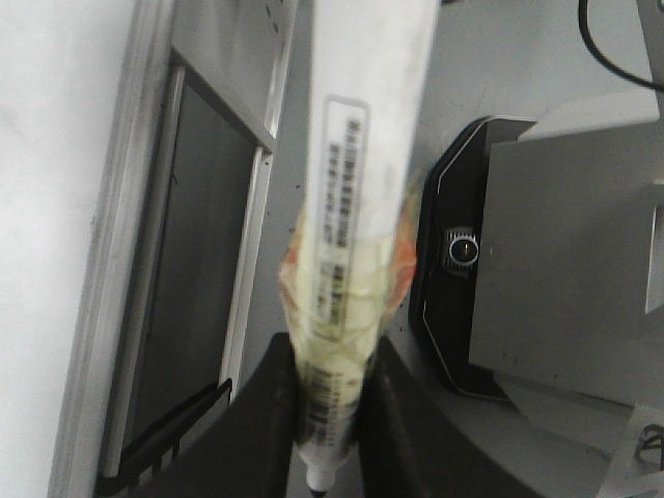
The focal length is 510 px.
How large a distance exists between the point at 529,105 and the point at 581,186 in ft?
1.639

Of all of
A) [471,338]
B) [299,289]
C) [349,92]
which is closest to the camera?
[349,92]

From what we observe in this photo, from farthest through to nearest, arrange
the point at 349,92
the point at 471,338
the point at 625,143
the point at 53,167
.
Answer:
the point at 471,338 > the point at 625,143 > the point at 53,167 > the point at 349,92

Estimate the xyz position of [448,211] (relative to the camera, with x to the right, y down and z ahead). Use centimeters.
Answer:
(21.1, -3.1, 92.8)

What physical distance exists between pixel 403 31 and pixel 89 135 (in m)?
0.202

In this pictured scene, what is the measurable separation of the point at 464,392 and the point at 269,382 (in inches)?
35.16

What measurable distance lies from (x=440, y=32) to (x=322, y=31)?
42.85 inches

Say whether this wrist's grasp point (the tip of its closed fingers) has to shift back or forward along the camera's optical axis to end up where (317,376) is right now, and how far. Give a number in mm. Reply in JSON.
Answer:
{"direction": "back", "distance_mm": 24}

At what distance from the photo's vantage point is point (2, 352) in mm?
206

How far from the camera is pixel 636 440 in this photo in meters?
0.438

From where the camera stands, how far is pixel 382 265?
7.9cm

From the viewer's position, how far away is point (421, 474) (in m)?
0.066

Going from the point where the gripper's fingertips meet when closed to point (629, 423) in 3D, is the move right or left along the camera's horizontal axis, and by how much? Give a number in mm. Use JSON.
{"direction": "right", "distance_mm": 266}

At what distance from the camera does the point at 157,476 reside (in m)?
0.064

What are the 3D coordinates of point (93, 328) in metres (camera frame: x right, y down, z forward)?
(-0.107, 0.045, 0.232)

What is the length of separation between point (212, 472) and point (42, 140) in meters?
0.191

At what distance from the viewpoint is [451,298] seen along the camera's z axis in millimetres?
906

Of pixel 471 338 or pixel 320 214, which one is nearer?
pixel 320 214

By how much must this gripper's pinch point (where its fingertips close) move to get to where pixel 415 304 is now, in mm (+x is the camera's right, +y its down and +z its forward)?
(158, 112, 856)

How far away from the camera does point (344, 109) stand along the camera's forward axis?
2.61 inches

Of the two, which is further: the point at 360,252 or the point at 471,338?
the point at 471,338

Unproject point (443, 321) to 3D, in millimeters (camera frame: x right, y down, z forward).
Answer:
(197, 165, 911)

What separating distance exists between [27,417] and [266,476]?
0.198 m

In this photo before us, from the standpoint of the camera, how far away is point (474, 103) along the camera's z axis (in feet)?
3.427

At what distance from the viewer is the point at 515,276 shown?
726mm

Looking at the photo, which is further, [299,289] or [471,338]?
[471,338]

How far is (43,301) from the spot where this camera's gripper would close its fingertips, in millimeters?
157
